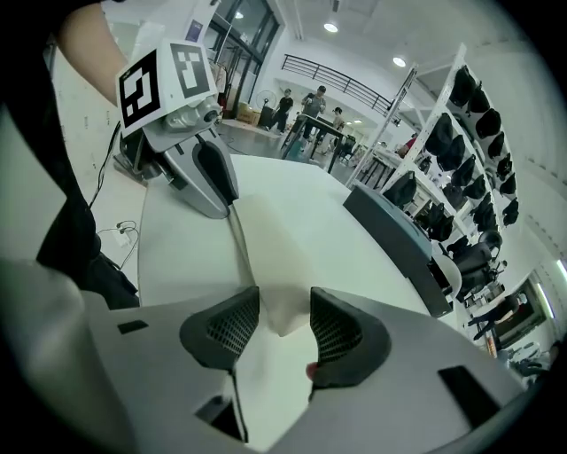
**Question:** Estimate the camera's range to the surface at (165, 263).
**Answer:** approx. 4.3 inches

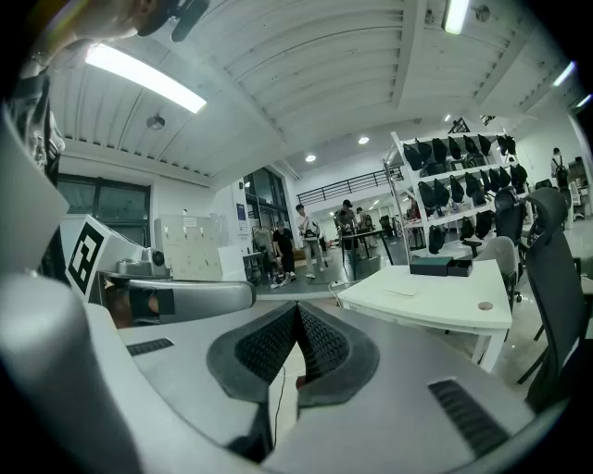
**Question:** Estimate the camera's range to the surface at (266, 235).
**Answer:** approx. 173.6 inches

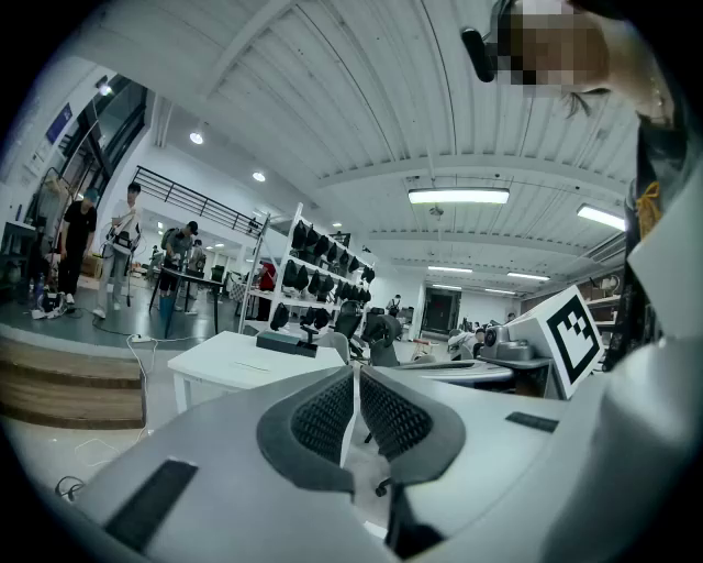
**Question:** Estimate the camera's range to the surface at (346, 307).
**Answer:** approx. 72.5 inches

